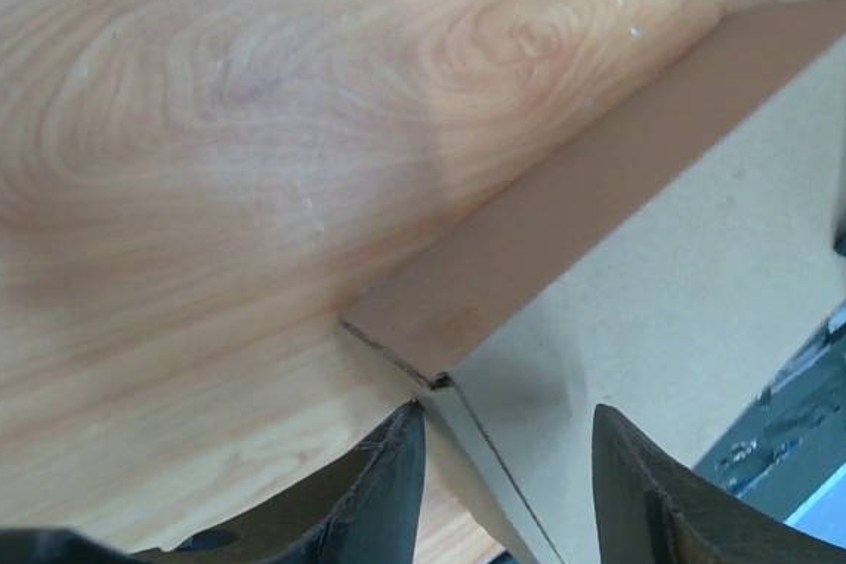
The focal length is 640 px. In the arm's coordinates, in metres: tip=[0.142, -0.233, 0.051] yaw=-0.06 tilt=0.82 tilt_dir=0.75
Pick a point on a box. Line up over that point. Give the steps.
Box: at (633, 283)
Spot straight below the gripper: (506, 415)
Offset right in the image ≈ 0.034 m
Offset up in the image ≈ 0.028 m
Image right, in the arm's axes = (cos(yaw), sin(yaw)) = (cos(-0.06), sin(-0.06)) = (0.998, -0.060)
Image up, in the arm's axes = (-sin(yaw), cos(yaw)) = (0.060, 0.998)
Move = offset right · image right + offset up · image up = 0.034 · (0.998, -0.060) + 0.028 · (0.060, 0.998) = (0.036, 0.026) m
Target = tip + move = (0.142, -0.233) + (0.036, 0.026) = (0.178, -0.207) m
Distance to move = √(0.036² + 0.026²) = 0.044 m
Already lined up (within 0.02 m)? 0.044 ≥ 0.02, so no
